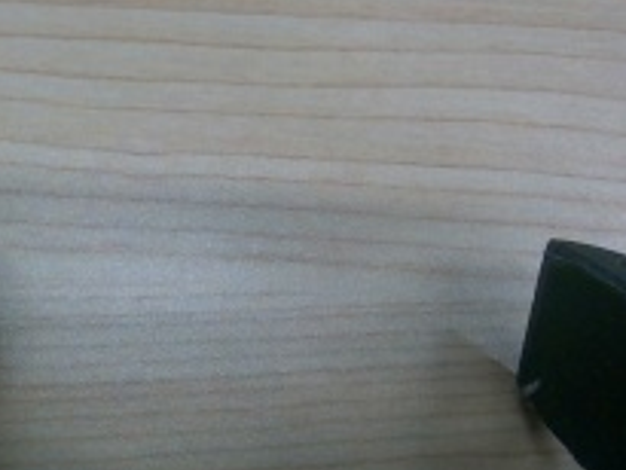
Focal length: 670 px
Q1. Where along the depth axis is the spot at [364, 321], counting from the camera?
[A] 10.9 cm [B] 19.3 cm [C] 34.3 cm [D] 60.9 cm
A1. A

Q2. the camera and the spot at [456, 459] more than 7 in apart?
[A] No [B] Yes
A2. A

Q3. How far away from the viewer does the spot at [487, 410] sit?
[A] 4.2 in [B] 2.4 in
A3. A

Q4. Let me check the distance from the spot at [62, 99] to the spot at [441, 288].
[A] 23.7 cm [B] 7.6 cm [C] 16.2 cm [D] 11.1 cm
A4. B

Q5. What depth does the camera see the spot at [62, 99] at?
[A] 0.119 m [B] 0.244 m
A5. A

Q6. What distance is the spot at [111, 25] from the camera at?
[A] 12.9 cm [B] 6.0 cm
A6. A

